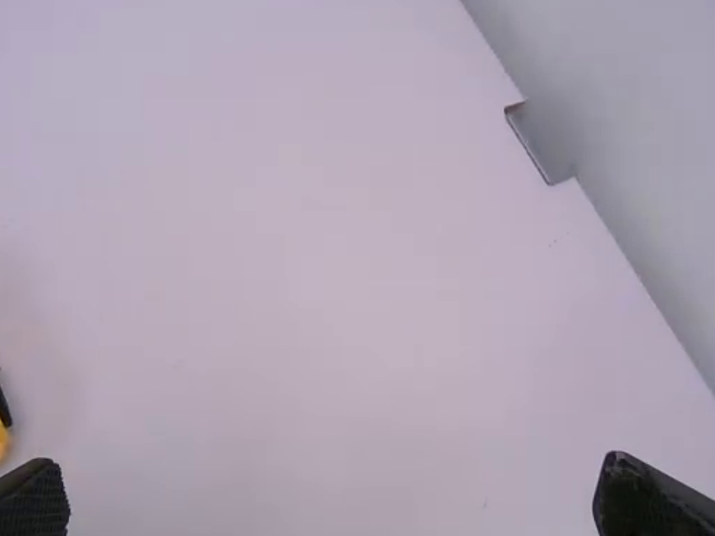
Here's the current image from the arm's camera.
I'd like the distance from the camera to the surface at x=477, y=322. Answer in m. Looks like 0.313 metres.
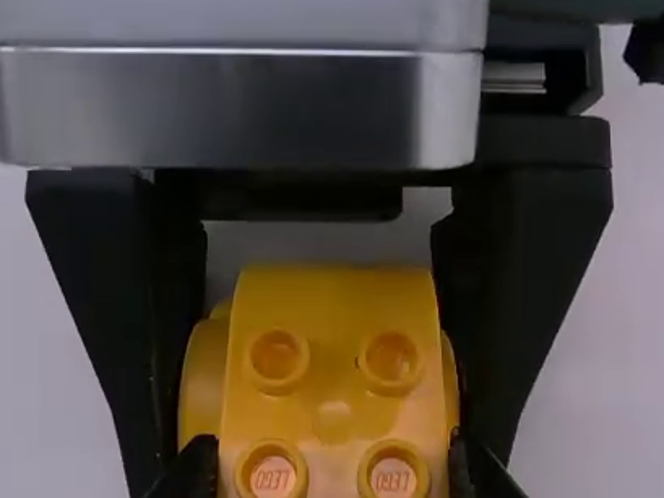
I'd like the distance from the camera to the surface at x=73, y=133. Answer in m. Looks like 0.068 metres.
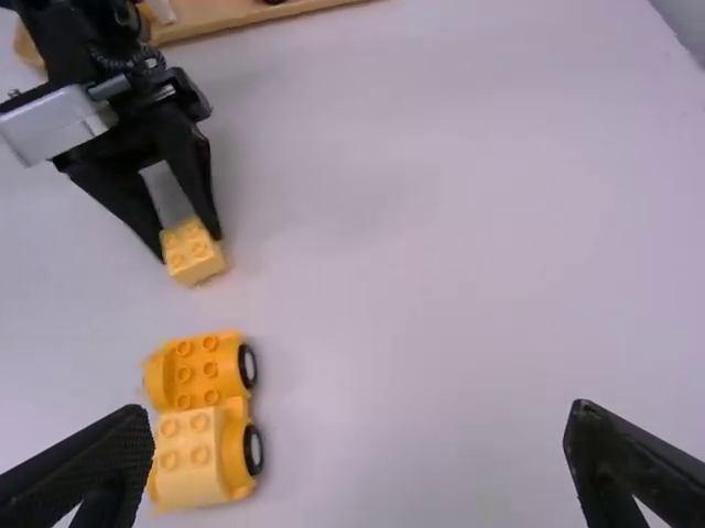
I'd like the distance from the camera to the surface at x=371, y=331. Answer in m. Looks like 0.277 metres.
